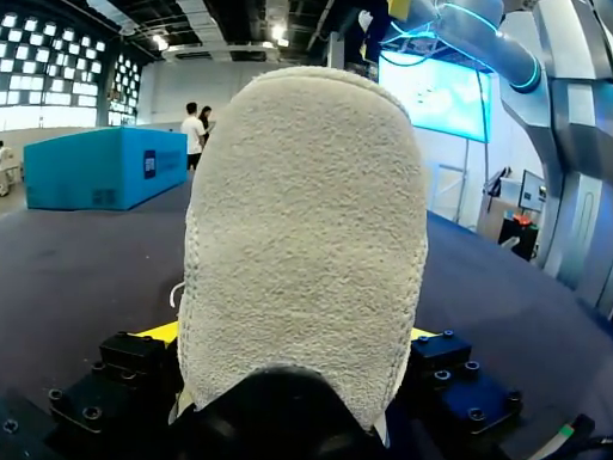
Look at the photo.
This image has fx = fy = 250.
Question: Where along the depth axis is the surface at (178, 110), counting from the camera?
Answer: 585.0 centimetres.

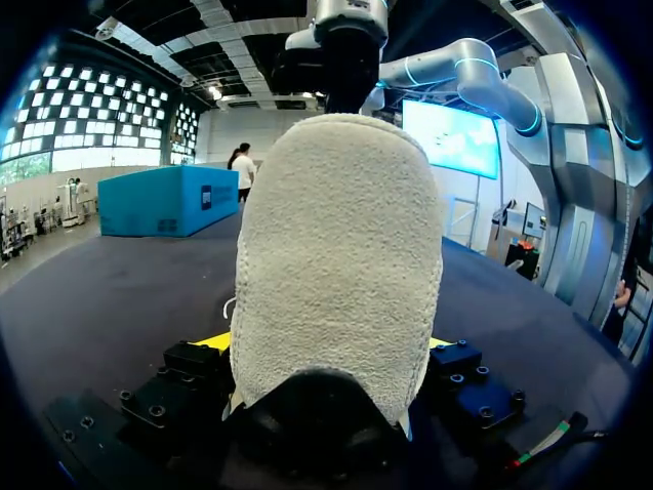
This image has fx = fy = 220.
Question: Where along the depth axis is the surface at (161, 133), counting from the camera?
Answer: 419.4 centimetres.

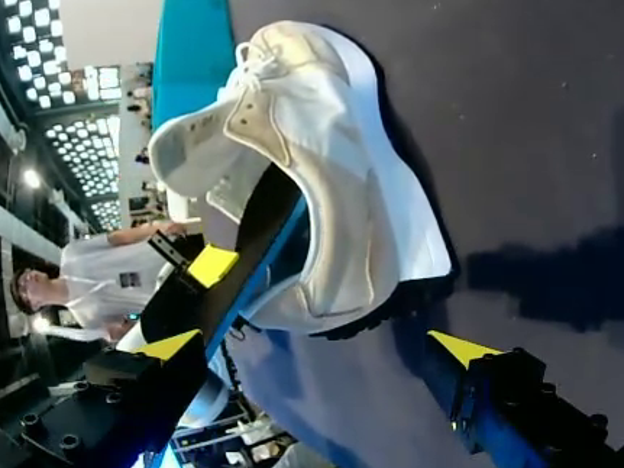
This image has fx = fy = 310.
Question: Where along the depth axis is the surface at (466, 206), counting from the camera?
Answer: 16.3 centimetres.

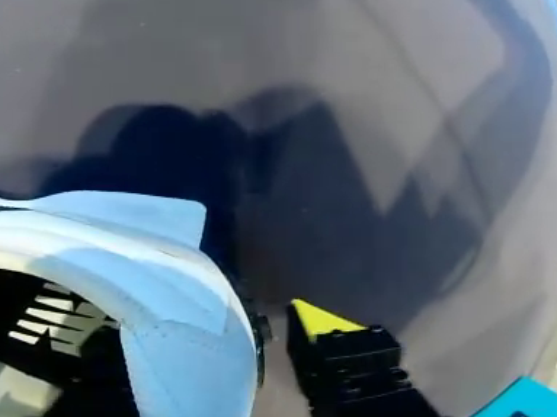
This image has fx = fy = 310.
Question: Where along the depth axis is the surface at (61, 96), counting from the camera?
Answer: 11.8 centimetres.

